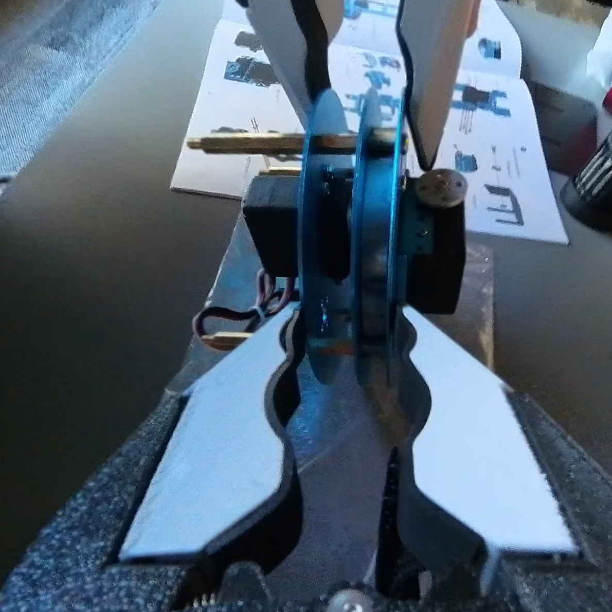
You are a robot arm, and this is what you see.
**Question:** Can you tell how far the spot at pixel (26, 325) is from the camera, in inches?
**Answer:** Approximately 9.0 in.

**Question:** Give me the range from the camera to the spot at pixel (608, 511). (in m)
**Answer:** Approximately 0.059 m.

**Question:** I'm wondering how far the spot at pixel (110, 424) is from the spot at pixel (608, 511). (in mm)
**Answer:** Approximately 202 mm.

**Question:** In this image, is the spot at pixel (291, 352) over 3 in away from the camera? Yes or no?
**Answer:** Yes.

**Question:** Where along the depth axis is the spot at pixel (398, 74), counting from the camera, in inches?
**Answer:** Approximately 15.1 in.

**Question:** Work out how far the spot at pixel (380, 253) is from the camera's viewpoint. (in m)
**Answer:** Approximately 0.132 m.

